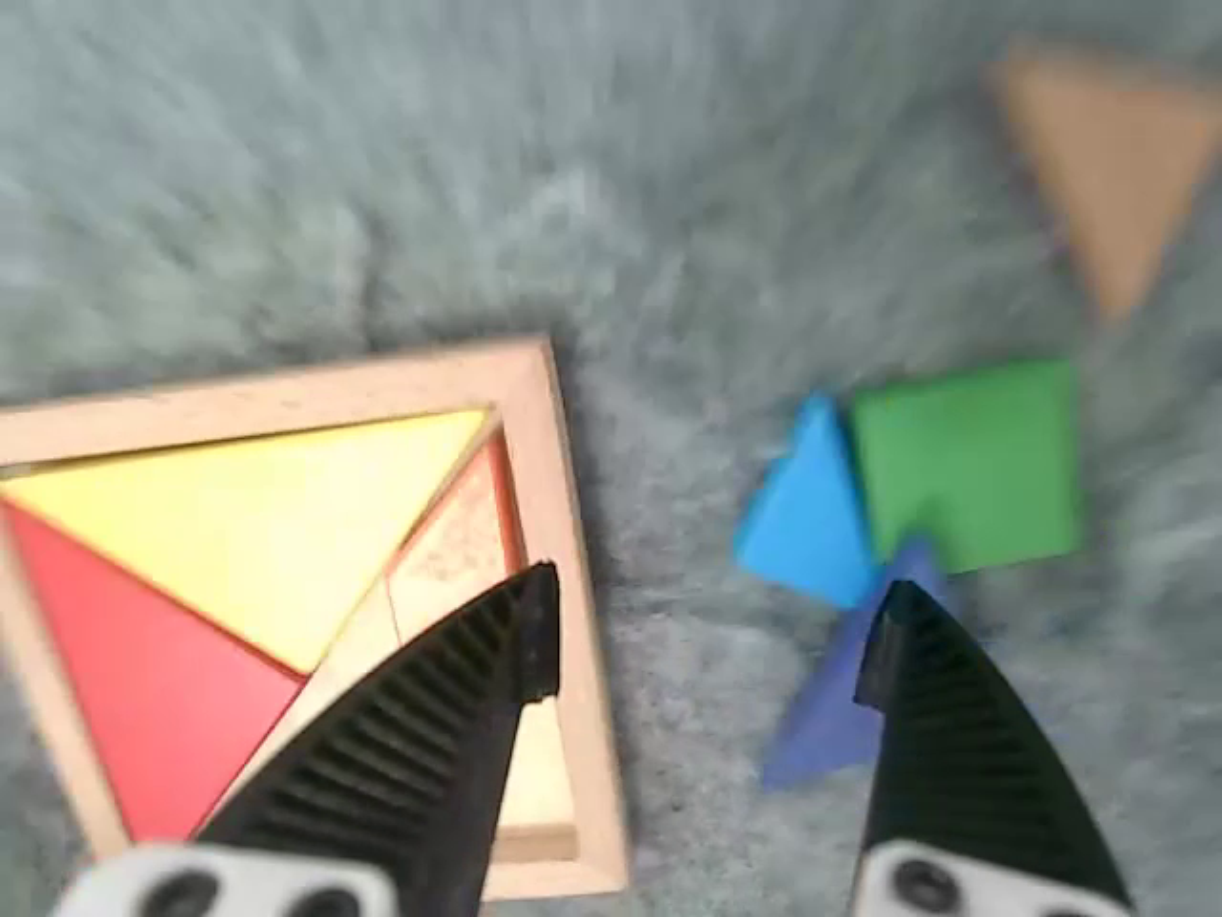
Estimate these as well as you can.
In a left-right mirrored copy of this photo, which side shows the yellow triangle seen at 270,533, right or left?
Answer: right
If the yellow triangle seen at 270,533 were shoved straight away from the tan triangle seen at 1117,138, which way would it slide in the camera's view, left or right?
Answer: left
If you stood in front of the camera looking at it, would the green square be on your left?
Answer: yes
